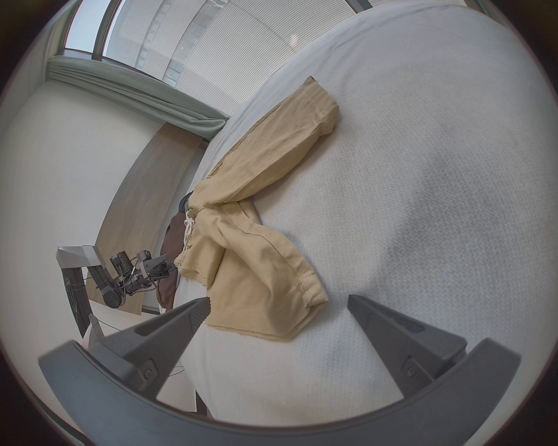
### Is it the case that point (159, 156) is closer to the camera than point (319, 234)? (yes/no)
No

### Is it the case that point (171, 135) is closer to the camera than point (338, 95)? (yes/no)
No

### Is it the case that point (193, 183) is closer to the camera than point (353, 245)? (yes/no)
No

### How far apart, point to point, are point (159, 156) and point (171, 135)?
Approximately 0.251 metres

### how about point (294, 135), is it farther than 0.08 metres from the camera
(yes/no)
Yes

